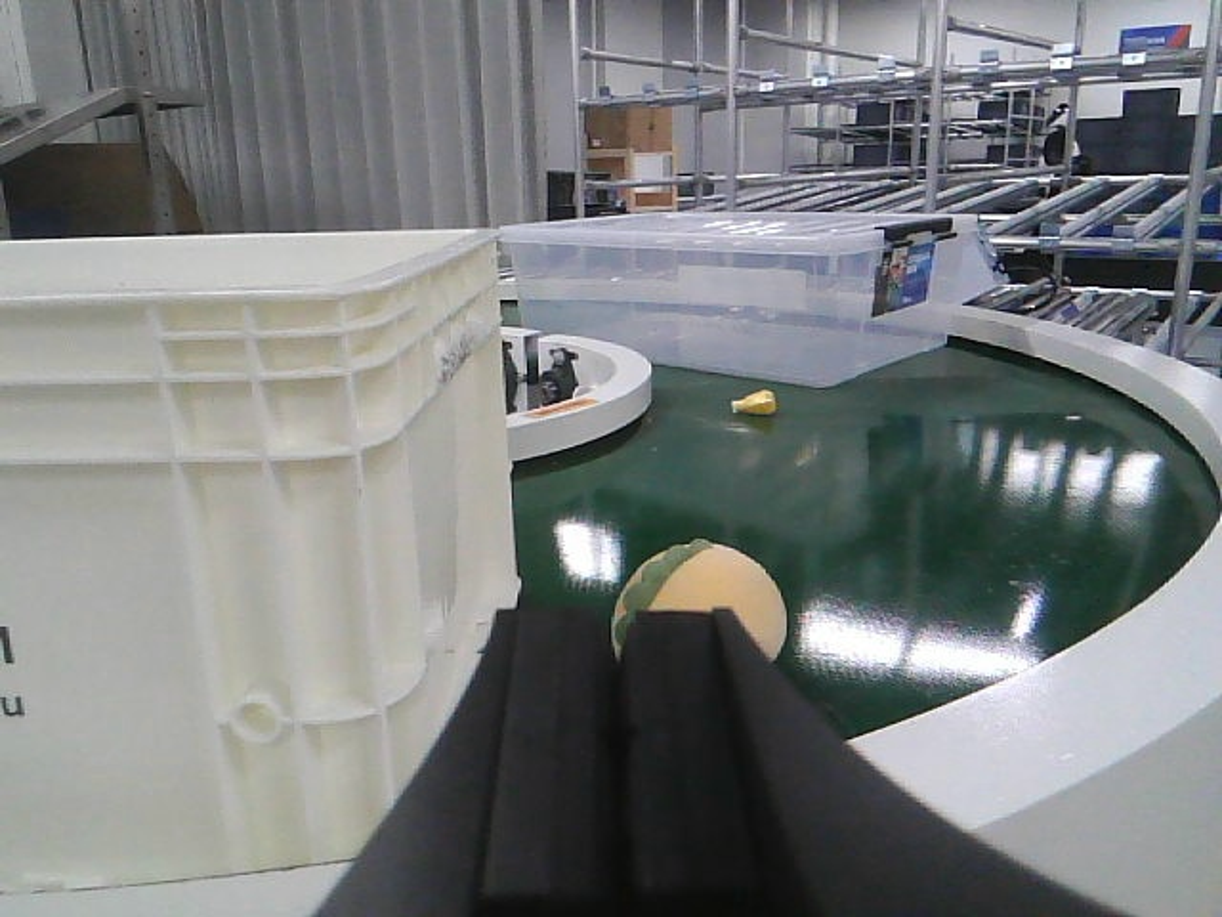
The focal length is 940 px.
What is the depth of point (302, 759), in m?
0.33
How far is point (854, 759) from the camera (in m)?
0.09
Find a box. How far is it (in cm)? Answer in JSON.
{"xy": [778, 297], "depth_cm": 112.7}
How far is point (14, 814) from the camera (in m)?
0.35
